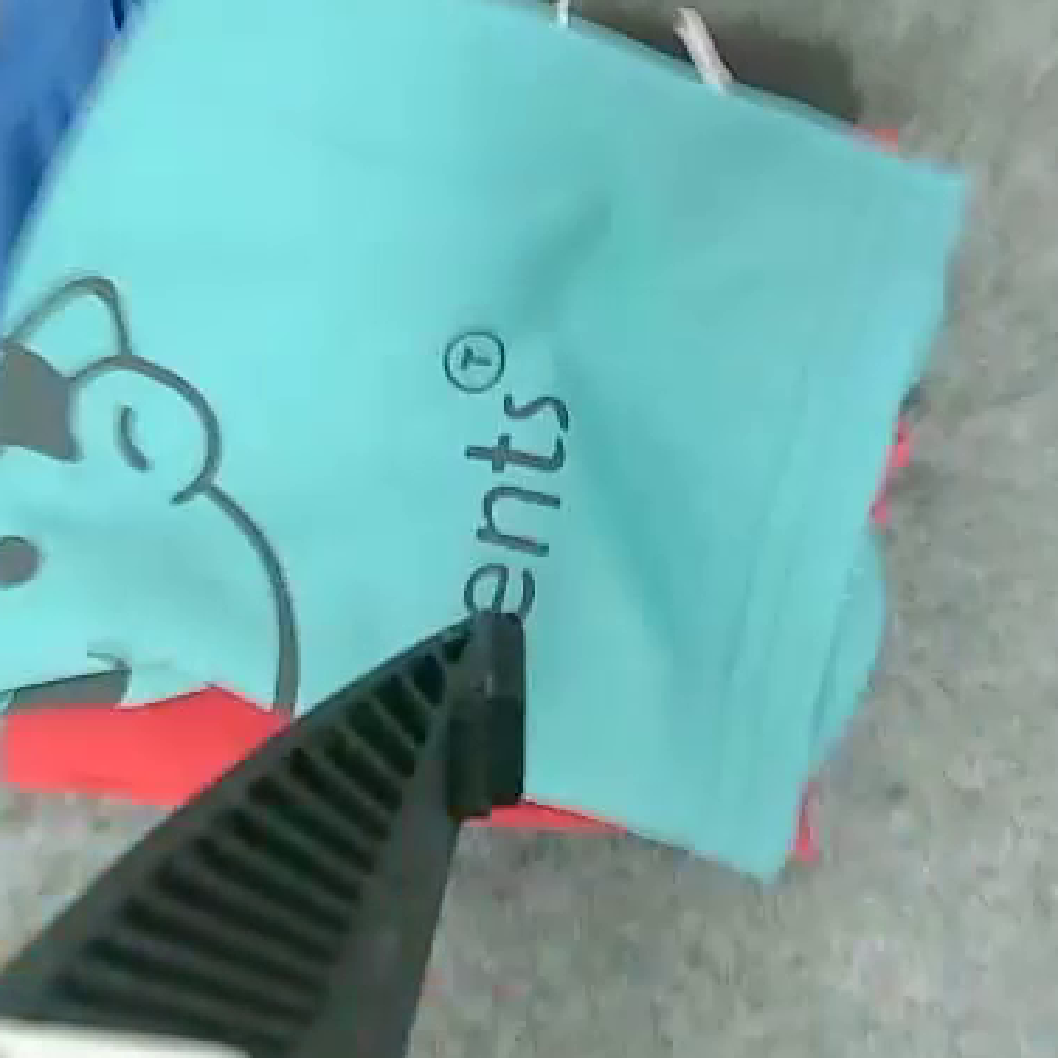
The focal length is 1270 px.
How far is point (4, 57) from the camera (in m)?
0.279
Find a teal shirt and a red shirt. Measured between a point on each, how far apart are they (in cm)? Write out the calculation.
Teal shirt: at (445, 417), depth ≈ 22.4 cm
Red shirt: at (108, 755), depth ≈ 23.1 cm
Offset across the image ≈ 8.7 cm
Depth offset = 23.1 - 22.4 = 0.7 cm
Total distance = √(offset across the image² + depth offset²) = √(8.7² + 0.7²) = 8.7 cm
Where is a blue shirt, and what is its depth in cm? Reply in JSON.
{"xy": [23, 164], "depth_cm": 28.1}
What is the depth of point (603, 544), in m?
0.224
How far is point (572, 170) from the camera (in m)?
0.228
